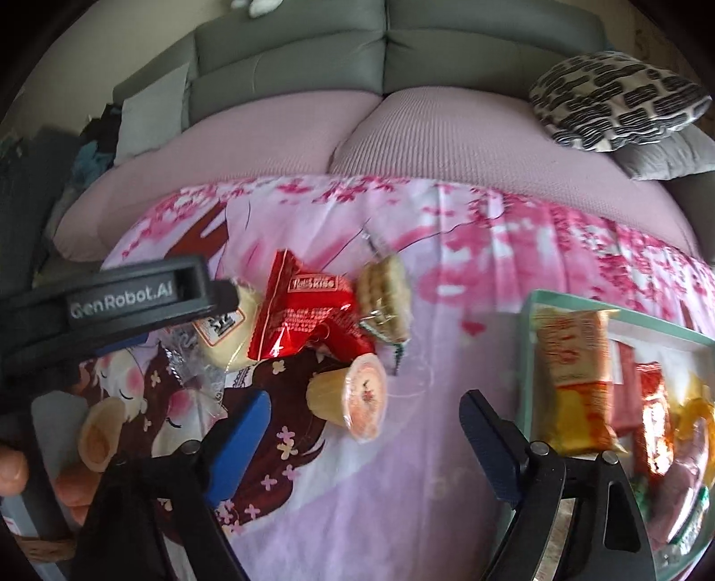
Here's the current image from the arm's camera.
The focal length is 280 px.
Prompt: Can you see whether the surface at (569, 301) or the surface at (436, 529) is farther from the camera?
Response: The surface at (569, 301) is deeper.

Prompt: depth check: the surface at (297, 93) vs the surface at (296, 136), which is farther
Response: The more distant is the surface at (297, 93).

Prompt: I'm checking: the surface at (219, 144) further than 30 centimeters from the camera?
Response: yes

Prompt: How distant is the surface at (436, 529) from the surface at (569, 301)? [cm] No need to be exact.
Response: 17 centimeters

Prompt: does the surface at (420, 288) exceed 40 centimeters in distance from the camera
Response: no

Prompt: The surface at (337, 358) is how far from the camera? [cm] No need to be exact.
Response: Around 17 centimeters.

